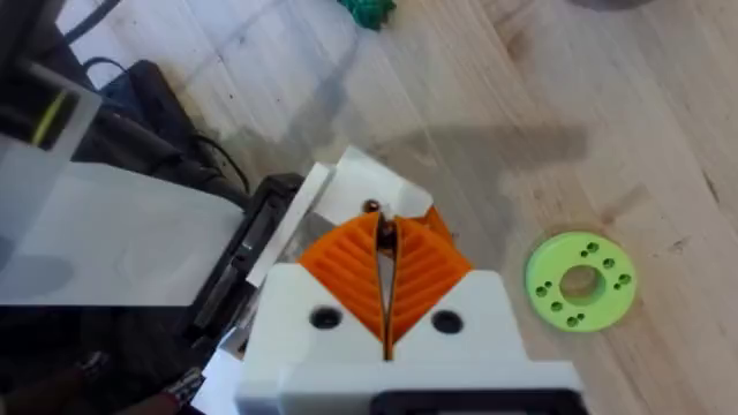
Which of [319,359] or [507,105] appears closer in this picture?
[319,359]

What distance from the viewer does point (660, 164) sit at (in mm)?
361

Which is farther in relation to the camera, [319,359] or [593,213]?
[593,213]

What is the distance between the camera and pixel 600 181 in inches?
14.59

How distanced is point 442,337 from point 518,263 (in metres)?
0.304

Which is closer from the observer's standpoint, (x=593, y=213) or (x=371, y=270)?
(x=371, y=270)

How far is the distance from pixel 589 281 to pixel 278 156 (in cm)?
31.4

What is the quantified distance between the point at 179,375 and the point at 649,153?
168.7 cm

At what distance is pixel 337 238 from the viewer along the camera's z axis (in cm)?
15.7

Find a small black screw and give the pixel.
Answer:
(371,208)

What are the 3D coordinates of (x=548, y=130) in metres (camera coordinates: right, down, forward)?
(0.153, -0.062, 0.371)

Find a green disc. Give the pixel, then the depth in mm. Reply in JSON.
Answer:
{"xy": [581, 280], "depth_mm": 385}

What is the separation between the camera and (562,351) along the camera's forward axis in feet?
1.307

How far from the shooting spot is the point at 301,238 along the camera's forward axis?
0.223 meters

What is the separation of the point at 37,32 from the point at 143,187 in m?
0.076

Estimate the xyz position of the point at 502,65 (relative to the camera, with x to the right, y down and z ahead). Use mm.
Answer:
(112, -120, 369)

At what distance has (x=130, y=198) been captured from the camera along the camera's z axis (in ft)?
0.572

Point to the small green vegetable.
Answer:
[369, 9]

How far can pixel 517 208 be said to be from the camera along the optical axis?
1.263 ft

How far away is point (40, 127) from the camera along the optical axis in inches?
5.02
